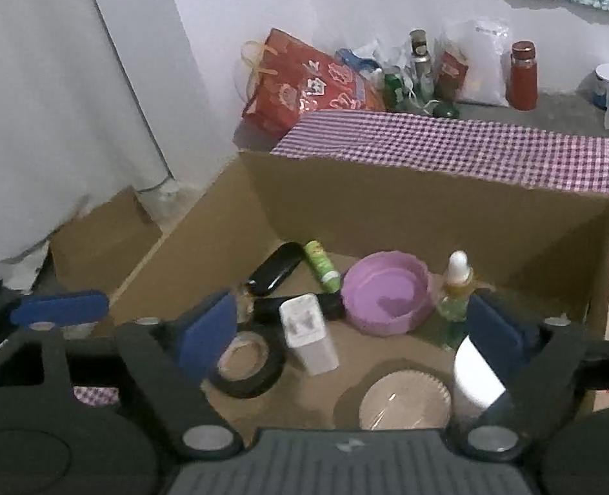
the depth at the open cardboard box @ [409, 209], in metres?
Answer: 0.378 metres
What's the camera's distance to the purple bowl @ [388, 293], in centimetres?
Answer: 40.8 centimetres
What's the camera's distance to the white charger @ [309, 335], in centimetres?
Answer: 35.0 centimetres
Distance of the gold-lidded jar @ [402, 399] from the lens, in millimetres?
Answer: 302 millimetres
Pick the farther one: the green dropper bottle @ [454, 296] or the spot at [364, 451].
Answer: the green dropper bottle @ [454, 296]
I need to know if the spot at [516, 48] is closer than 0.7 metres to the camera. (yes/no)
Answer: no
